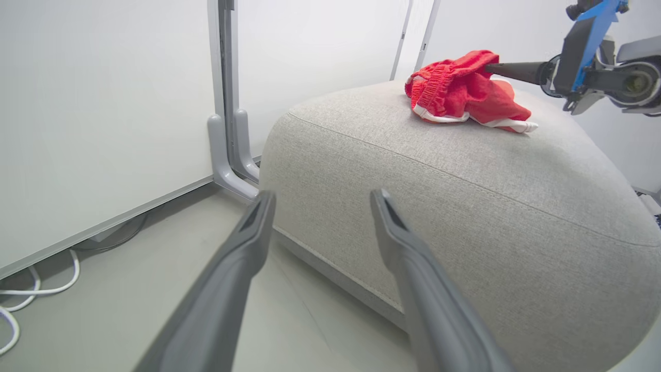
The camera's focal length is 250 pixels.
Estimate the camera's range to the spot at (539, 355). Give it in inches.
Answer: 10.7 inches
what depth is the spot at (151, 308) at
Give it in inches.
Answer: 17.5 inches
From where the camera sits, does the spot at (365, 280) lie nearer than the spot at (217, 57)? Answer yes or no.
Answer: Yes
The spot at (340, 190) further away than the spot at (596, 225)? Answer yes or no.
Answer: Yes
What's the depth to the spot at (96, 33)? Give it in inches.
Answer: 14.7 inches
What is the distance between the spot at (96, 33) and the spot at (365, 280), measured point to point? Give it in inches.
Answer: 22.5 inches
